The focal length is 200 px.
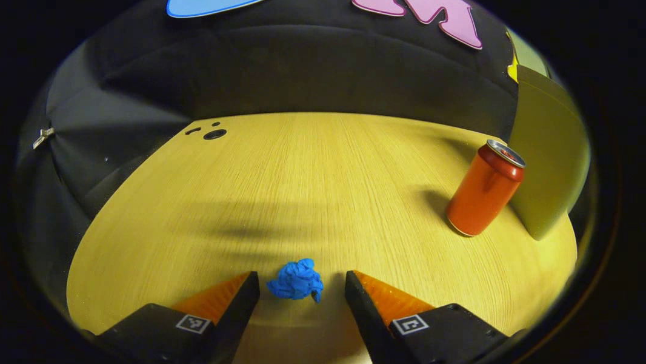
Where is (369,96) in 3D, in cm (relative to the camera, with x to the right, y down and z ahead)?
(12.0, -23.9, 43.0)

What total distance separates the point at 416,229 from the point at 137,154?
2.270 ft

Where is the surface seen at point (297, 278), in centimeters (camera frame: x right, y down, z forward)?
(-1.7, 8.0, 12.6)

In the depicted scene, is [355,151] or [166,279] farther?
[355,151]

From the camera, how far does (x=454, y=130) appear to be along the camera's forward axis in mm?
500

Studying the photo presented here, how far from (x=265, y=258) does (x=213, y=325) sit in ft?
0.339

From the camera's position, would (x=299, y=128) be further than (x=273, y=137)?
Yes

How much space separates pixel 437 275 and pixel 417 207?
10.3 centimetres

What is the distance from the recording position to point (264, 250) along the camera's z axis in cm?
16.4

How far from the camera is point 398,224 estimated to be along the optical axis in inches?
7.96

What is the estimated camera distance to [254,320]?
10.6 cm

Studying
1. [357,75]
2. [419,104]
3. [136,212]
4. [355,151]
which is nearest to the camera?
[136,212]

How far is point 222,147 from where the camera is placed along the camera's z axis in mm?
326

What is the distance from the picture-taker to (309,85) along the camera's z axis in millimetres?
402

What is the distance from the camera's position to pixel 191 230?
0.559 feet

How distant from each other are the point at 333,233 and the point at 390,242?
60 mm

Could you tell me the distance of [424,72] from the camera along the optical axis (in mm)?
354
